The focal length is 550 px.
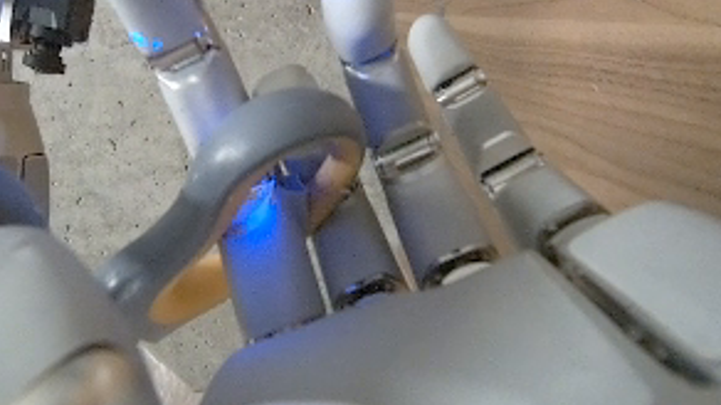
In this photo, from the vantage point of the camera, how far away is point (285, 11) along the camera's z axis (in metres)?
0.721

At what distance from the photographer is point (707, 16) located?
0.222 m

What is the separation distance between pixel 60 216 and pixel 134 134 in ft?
0.514

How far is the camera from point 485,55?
0.441 meters

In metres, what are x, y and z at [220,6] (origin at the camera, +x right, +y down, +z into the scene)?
(-0.190, -0.244, 0.705)

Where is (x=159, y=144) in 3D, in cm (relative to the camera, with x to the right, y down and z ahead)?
(-28.8, -7.7, 74.7)

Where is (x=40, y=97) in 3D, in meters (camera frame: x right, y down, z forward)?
(-0.440, -0.132, 0.700)

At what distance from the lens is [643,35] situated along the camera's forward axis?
0.848 feet

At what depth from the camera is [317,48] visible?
742mm

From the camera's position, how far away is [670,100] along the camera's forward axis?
248mm

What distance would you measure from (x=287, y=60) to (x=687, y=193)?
577 mm

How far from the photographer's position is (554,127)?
0.346m

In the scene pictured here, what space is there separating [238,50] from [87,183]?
0.279 m

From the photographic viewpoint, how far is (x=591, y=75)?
30.4cm

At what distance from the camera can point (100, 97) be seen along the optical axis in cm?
71.4
